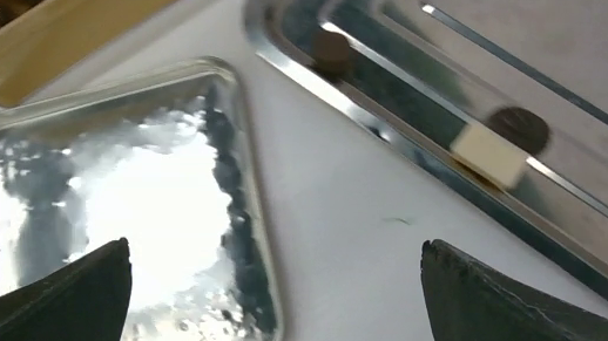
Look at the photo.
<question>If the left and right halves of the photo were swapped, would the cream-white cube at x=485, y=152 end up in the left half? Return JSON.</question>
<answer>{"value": "yes"}</answer>
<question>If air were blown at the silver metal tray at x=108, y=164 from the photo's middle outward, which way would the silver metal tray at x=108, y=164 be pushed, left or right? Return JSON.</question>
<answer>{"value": "left"}</answer>
